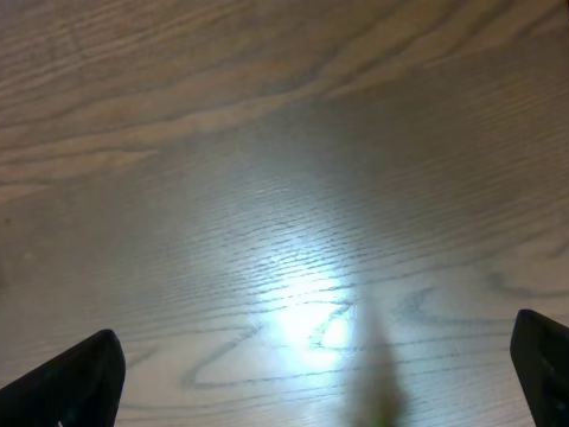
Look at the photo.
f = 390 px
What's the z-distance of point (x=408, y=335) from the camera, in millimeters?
Close to 350mm.

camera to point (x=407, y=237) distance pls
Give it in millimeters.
Close to 320mm.

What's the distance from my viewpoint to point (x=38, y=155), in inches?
Point (x=38, y=155) sits about 13.2in away.

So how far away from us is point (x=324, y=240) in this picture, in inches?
13.0in, roughly.

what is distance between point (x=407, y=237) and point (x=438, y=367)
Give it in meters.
It's about 0.138m.

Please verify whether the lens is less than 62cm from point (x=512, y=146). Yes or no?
Yes.

